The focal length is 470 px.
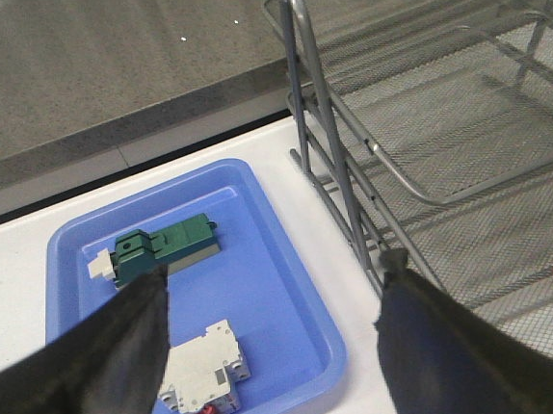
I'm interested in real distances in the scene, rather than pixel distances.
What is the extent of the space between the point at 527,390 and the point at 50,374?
67mm

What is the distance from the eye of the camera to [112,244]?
581 mm

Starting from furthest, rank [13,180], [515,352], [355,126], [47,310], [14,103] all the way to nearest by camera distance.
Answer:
[14,103] > [13,180] > [47,310] > [355,126] > [515,352]

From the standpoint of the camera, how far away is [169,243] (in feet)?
1.702

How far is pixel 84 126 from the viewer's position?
611 mm

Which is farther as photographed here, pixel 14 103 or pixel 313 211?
pixel 14 103

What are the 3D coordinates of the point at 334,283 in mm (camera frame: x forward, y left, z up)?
(482, -59, -77)

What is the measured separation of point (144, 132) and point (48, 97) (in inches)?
6.75

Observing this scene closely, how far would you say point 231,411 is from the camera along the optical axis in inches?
15.97

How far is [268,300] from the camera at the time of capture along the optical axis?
0.478 meters

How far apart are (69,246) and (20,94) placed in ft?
0.959

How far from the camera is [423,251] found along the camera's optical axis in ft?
1.551

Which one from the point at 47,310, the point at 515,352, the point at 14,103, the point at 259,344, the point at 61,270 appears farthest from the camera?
the point at 14,103

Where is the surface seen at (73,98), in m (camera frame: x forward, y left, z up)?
(0.668, 0.289, 0.154)

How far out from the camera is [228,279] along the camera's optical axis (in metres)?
0.506

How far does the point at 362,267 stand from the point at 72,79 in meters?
0.525

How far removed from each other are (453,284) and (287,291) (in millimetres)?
157

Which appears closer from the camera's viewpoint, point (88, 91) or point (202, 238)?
point (202, 238)

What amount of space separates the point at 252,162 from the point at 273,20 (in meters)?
0.199

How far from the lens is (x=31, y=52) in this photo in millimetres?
820

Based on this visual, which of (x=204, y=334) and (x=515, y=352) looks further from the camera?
(x=204, y=334)

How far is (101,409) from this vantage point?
7.8 cm

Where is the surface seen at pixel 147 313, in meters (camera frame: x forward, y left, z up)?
(0.098, 0.027, -0.022)
